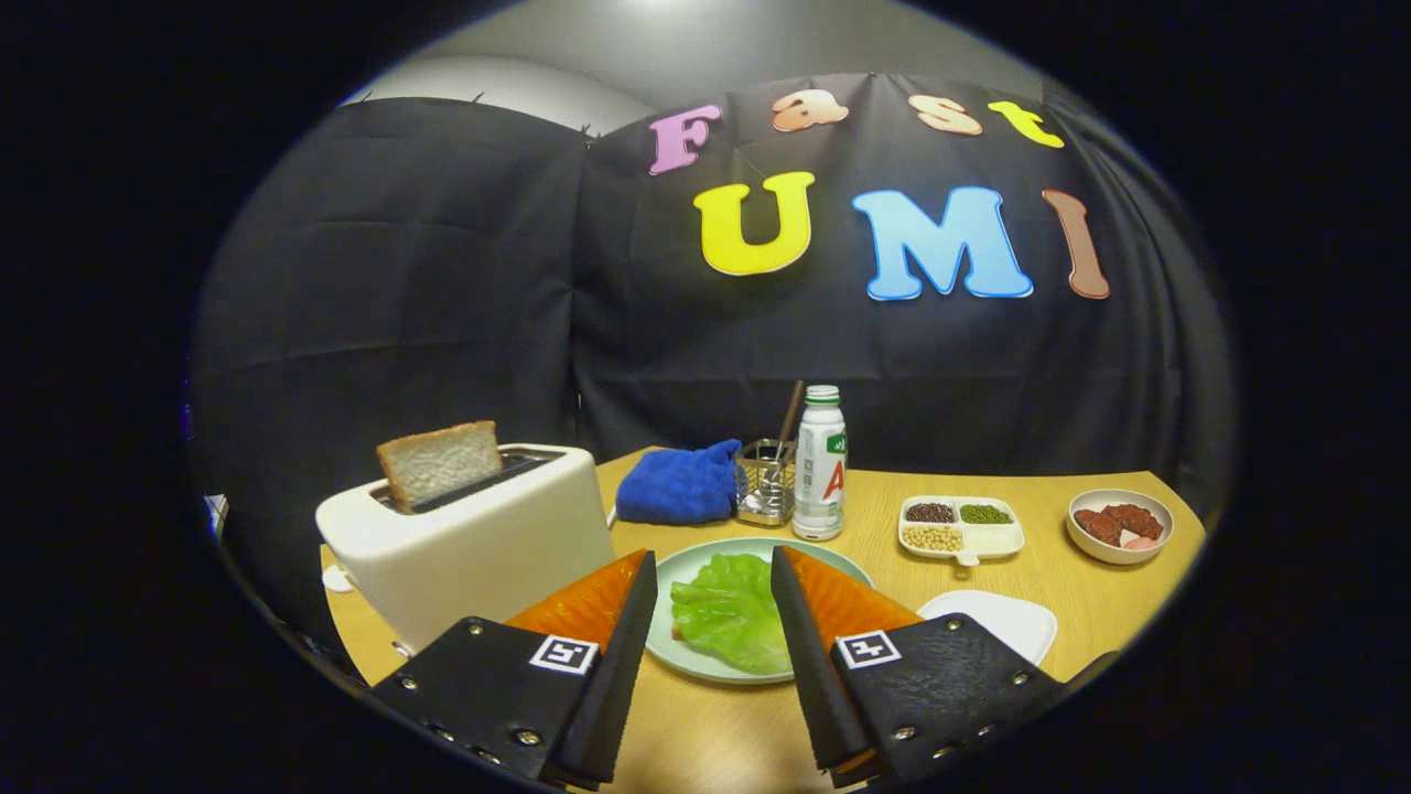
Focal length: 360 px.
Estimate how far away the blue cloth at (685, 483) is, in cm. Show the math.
Actual size ≈ 16.6 cm
Endpoints: (619, 487), (739, 480)
Size in the image = √((739 − 619)² + (487 − 480)²) = 120 px
Depth = focal length × actual size ÷ size in the image = 360 × 16.6 ÷ 120 = 49.8 cm
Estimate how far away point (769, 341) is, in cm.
76.8
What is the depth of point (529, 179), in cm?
80.1
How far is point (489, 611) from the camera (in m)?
0.15
